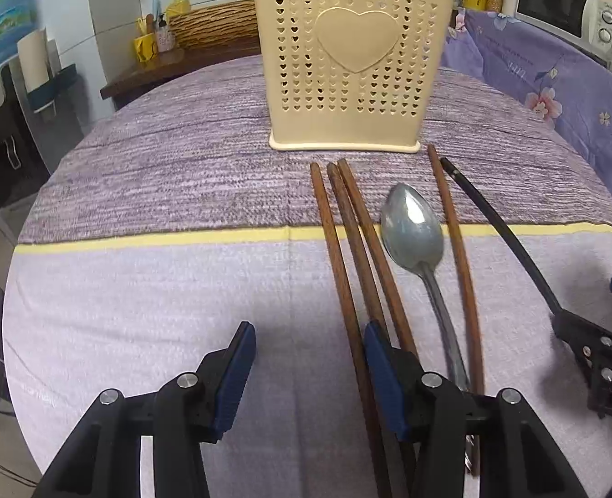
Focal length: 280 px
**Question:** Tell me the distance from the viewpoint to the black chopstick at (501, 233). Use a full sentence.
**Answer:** The black chopstick at (501, 233) sits 16 centimeters from the camera.

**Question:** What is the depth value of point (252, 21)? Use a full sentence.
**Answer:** Point (252, 21) sits 56 centimeters from the camera.

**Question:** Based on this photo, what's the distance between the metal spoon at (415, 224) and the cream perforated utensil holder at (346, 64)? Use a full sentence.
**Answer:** The real-world distance between the metal spoon at (415, 224) and the cream perforated utensil holder at (346, 64) is approximately 12 centimeters.

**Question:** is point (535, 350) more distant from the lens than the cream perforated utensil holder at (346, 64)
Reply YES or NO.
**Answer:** NO

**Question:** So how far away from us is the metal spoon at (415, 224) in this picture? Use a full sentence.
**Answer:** The camera sees the metal spoon at (415, 224) at a depth of 15 centimeters.

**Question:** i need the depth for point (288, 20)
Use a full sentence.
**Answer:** The photo places point (288, 20) at a depth of 14 centimeters.

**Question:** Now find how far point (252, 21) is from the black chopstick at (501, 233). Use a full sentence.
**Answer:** The 3D distance between the black chopstick at (501, 233) and point (252, 21) comes to 78 centimeters.

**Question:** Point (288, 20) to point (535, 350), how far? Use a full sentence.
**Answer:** Measured point to point, point (288, 20) and point (535, 350) are 25 centimeters apart.

